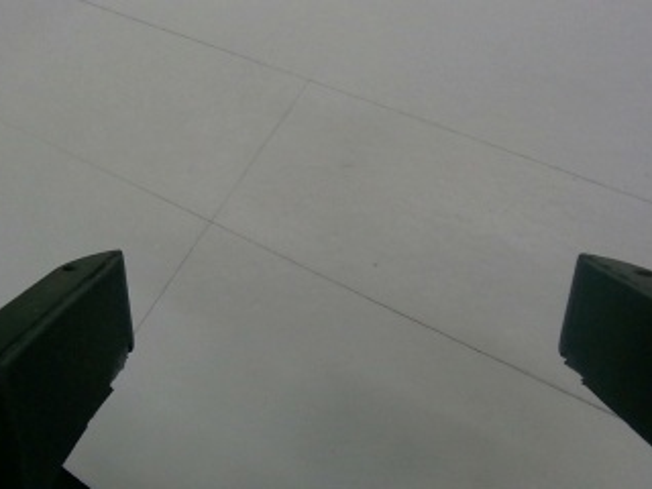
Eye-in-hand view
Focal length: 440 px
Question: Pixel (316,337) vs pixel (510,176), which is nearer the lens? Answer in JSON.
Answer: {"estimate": "pixel (316,337)"}

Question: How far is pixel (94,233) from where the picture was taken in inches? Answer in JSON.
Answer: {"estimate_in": 7.7}

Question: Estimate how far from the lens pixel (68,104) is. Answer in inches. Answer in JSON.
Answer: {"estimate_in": 8.9}

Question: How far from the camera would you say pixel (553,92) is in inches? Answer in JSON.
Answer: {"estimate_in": 8.7}

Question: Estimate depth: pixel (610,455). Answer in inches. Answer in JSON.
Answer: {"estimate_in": 6.1}

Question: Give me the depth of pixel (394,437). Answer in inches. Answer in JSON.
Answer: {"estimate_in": 6.2}

